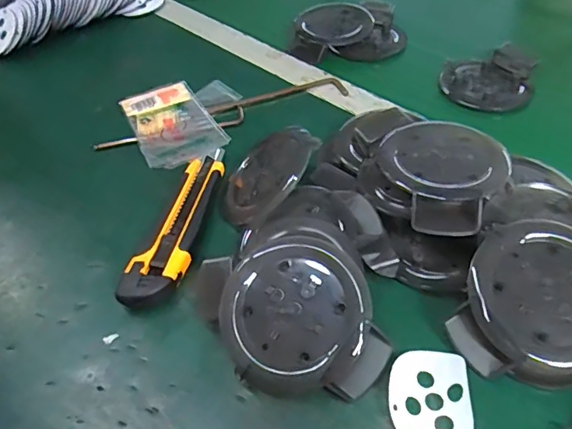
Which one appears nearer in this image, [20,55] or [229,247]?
[229,247]

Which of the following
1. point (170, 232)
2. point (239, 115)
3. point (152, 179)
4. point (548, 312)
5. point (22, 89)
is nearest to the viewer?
point (548, 312)

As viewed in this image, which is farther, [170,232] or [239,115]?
[239,115]

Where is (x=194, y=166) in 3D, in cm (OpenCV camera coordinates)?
(-7.6, -4.0, 40.9)

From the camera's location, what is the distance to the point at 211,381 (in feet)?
0.985

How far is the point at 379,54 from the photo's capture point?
0.542m

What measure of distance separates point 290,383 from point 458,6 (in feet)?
2.578

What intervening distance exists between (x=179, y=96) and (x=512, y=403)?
0.387 meters

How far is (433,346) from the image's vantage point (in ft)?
1.023

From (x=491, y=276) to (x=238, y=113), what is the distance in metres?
0.279

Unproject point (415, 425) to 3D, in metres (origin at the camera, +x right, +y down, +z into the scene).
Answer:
(0.073, 0.118, 0.275)

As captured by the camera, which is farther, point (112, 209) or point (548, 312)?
point (112, 209)

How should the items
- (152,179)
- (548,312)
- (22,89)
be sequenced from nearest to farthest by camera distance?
(548,312)
(152,179)
(22,89)

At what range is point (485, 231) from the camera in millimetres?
312

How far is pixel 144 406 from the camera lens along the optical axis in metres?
0.292

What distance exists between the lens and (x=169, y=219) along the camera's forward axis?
370 mm

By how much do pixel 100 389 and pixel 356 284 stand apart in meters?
0.168

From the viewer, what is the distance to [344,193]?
1.146 ft

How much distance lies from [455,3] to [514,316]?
72.4cm

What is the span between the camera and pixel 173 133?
43.8cm

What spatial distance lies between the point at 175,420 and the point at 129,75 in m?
0.375

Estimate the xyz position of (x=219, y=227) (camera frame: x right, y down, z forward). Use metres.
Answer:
(-0.051, 0.010, 0.376)

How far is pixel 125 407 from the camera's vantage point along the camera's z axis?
29.3 centimetres
